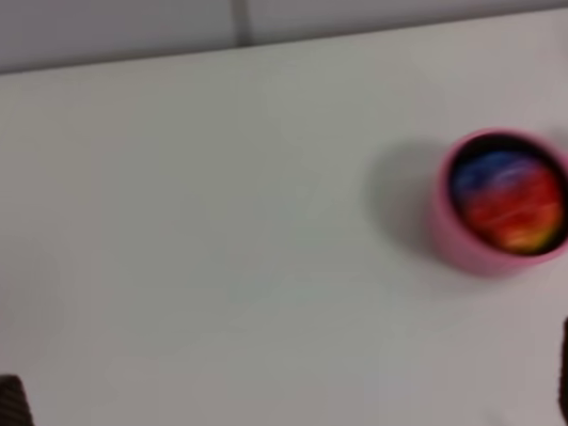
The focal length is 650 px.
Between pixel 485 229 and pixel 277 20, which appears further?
pixel 277 20

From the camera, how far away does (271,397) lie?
397 mm

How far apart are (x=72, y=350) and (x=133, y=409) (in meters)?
0.053

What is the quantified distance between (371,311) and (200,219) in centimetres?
12.7

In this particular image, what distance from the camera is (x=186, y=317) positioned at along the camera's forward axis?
413mm

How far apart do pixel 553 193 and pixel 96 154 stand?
299mm

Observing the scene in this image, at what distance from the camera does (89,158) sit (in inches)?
17.65

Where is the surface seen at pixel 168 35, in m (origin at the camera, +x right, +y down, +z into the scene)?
(-0.087, -0.133, 0.488)

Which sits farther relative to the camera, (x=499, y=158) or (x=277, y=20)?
(x=277, y=20)

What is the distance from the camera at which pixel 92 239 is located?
42.9 centimetres

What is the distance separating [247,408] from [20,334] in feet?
0.481

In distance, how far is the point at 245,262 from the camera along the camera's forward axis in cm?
42.6

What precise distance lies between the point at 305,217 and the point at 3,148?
0.212 m

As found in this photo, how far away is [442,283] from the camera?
0.423 m

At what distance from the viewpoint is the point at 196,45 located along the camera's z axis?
0.504 metres

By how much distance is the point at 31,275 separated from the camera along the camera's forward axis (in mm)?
420

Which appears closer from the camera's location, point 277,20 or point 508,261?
point 508,261

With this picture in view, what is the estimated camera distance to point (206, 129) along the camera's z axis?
0.458 meters

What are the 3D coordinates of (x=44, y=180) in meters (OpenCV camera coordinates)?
(-0.161, -0.022, 0.442)

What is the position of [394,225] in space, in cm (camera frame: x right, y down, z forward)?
(7.4, 0.9, 43.6)

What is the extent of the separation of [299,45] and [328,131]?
7.5cm
